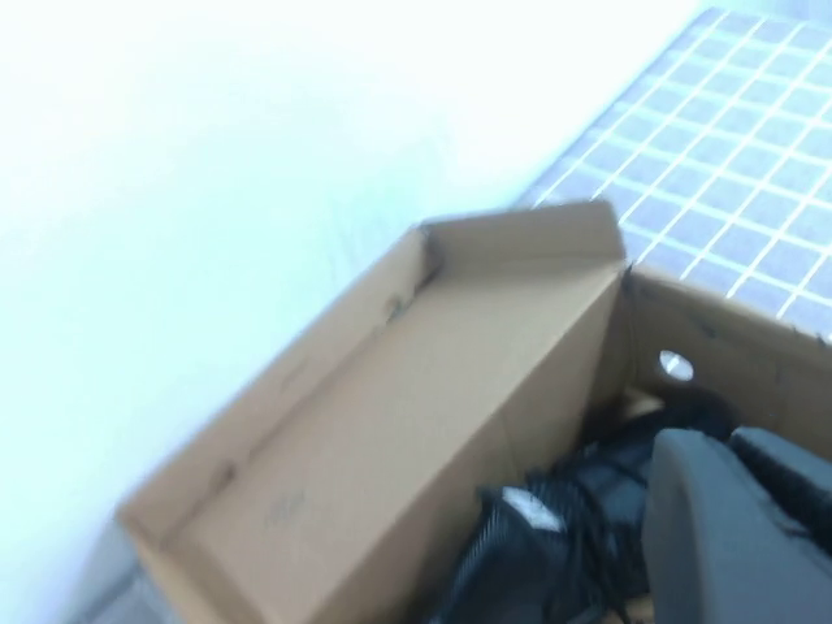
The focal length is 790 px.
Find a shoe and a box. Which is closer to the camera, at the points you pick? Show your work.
Shoe: pixel (546, 545), depth ≈ 42.3 cm
Box: pixel (416, 391), depth ≈ 51.5 cm
Comparison: 42.3 < 51.5
Closer: shoe
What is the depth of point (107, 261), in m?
0.473
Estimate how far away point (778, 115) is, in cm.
74.4
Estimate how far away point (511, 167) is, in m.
0.738
